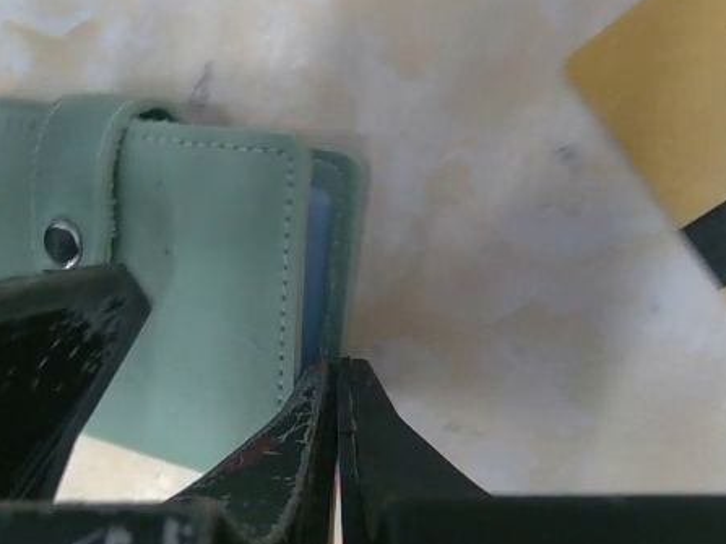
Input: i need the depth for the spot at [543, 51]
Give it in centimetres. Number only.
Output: 13
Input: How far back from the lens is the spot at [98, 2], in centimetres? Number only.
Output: 16
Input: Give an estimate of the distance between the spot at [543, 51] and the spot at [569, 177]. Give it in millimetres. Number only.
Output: 23
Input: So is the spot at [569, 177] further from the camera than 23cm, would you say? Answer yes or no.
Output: No
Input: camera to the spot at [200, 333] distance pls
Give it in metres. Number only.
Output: 0.14
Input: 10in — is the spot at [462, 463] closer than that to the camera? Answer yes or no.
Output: Yes
